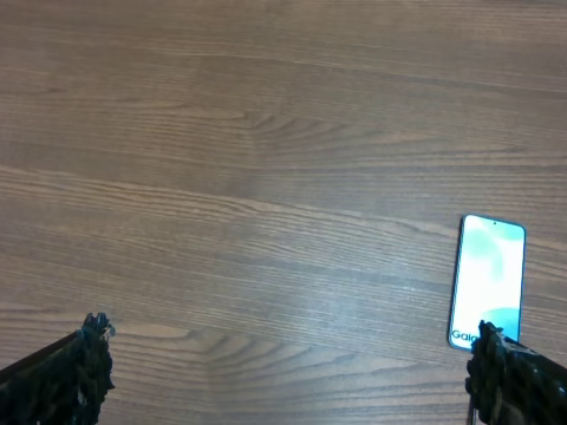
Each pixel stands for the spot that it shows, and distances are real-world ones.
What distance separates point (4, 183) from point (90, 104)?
0.147 m

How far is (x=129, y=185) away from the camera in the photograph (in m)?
0.486

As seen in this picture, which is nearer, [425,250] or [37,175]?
[425,250]

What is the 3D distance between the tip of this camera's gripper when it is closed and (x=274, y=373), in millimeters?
349

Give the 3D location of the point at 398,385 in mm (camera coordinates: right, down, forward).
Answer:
(124, 186, 408)

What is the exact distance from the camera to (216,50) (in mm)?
552

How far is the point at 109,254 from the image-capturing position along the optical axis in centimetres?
45.9

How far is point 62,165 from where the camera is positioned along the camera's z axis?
19.56 inches

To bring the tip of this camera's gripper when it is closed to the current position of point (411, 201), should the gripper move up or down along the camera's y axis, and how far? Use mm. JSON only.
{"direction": "up", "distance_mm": 48}

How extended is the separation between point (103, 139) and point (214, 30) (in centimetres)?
22.5

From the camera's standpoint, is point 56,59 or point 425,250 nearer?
point 425,250

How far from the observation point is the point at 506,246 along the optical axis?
446 millimetres

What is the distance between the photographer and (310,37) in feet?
1.824

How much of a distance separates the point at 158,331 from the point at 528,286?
428 millimetres

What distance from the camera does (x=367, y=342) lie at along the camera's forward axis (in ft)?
1.386

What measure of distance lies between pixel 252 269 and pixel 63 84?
1.222 ft

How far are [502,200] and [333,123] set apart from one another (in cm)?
23.5

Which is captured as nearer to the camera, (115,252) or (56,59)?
(115,252)

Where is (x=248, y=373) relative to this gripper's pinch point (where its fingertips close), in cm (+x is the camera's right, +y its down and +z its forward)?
(-3.9, 14.1, 32.0)

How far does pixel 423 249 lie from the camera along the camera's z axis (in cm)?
45.4

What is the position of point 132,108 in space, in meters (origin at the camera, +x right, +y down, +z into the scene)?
(-0.203, -0.141, 0.523)

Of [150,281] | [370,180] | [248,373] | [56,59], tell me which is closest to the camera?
[248,373]

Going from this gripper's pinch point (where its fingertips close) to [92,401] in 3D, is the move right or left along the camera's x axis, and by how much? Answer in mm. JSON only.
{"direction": "left", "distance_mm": 46}

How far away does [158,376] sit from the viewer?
1.370 ft

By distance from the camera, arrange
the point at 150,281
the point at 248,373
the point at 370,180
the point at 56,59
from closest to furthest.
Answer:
the point at 248,373, the point at 150,281, the point at 370,180, the point at 56,59

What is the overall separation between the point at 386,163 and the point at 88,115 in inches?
15.81

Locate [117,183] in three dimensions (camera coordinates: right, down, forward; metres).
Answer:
(-0.208, -0.036, 0.487)
